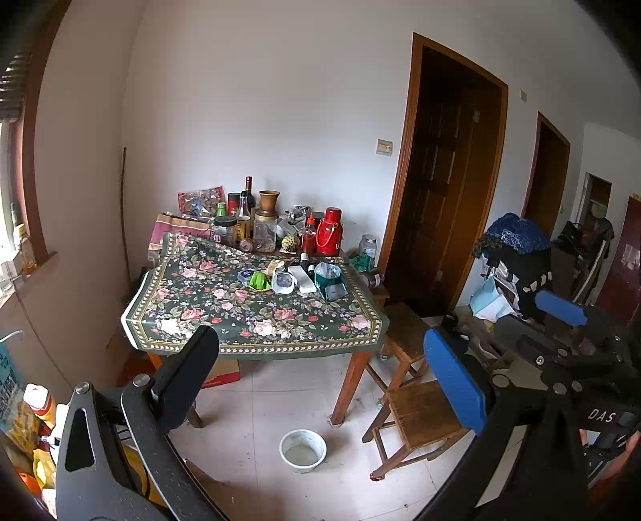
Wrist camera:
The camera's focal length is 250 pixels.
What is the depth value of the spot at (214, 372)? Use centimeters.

103.4 cm.

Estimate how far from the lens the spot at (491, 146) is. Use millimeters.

1335 mm.

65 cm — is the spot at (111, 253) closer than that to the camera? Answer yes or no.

No.

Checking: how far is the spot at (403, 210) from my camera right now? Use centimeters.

233.9 cm.

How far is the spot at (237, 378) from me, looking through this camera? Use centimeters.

114.0 cm.

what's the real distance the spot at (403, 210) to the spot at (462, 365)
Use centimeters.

244.8 cm.

